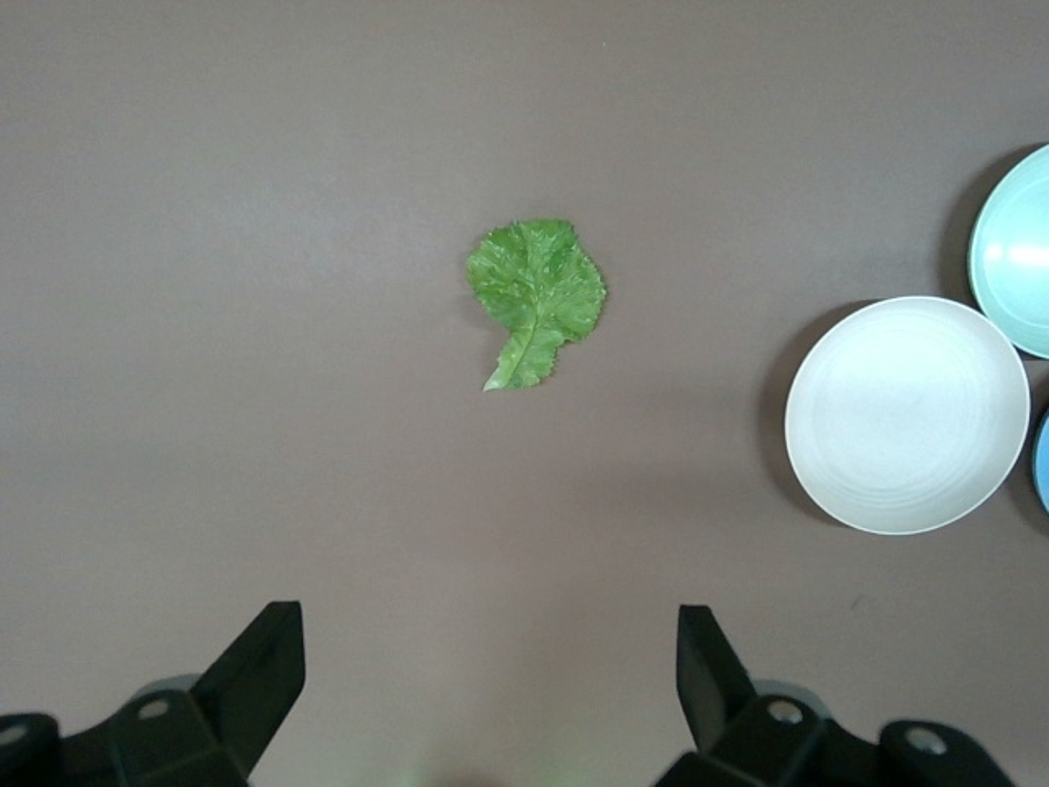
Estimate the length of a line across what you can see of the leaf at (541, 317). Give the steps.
Actual span ≈ 14.1 cm
Endpoints: (527, 222), (550, 373)
Span in the image = √((550 − 527)² + (373 − 222)²) = 153 px
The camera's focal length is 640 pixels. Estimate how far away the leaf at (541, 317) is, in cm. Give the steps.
Distance from the camera = focal length × actual span / span in the image = 640 × 14.1 / 153 = 59.0 cm
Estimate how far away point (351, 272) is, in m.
0.600
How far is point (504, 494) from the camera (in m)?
0.633
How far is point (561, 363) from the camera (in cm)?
61.2
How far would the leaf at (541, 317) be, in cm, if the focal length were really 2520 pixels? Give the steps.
Distance from the camera = focal length × actual span / span in the image = 2520 × 14.1 / 153 = 232.2 cm
